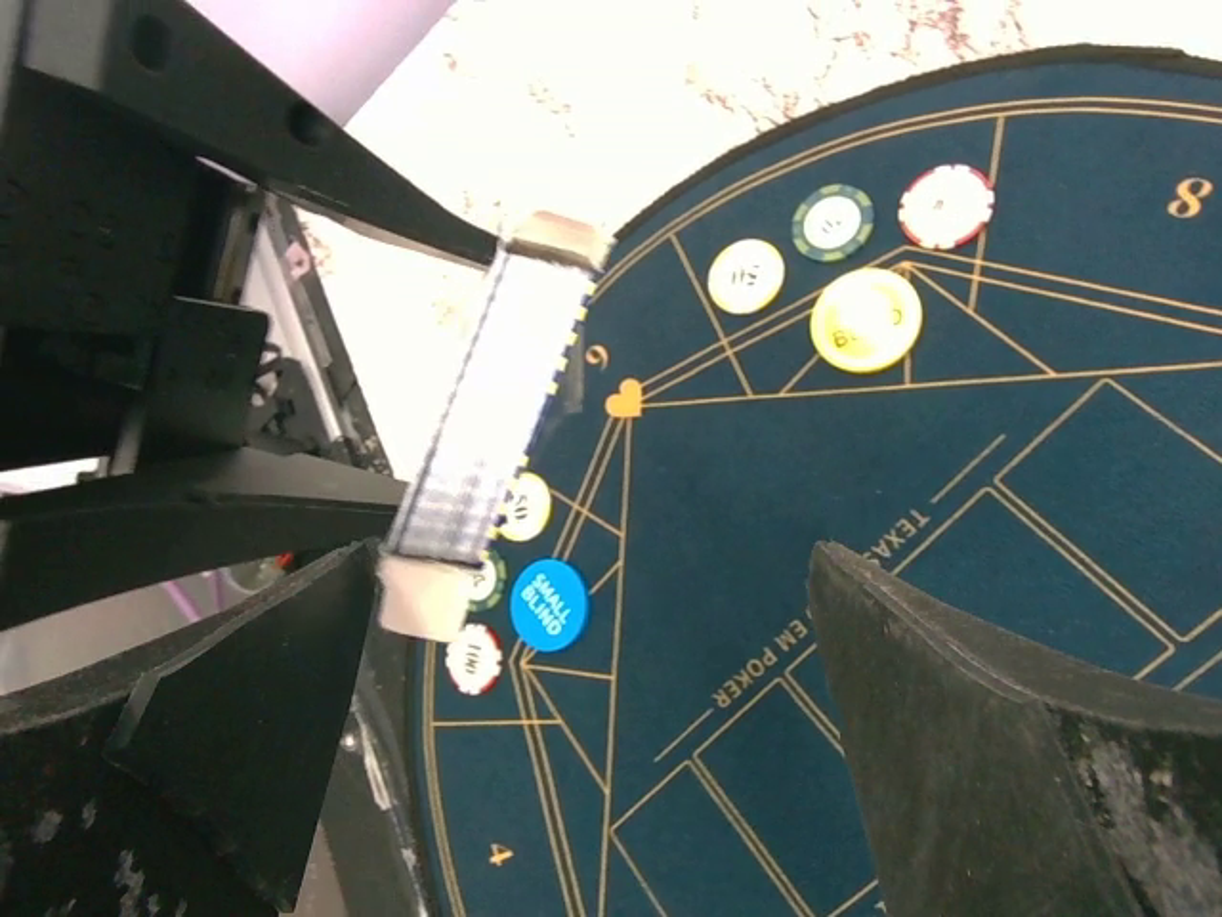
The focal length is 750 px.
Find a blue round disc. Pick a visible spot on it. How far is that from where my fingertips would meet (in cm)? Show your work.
Where the fingertips would meet: at (587, 562), depth ≈ 14.9 cm
Blue round disc: at (548, 600), depth ≈ 41.4 cm
Forward = object depth − fingertip depth = 41.4 − 14.9 = 26.5 cm
Right of the fingertips ≈ -3.2 cm
Down from the fingertips ≈ 5.6 cm
Distance = √(forward² + right² + down²) = √(26.5² + (-3.2)² + 5.6²) = 27.3 cm
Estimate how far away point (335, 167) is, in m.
0.153
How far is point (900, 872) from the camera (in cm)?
10.2
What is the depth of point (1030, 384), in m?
0.317
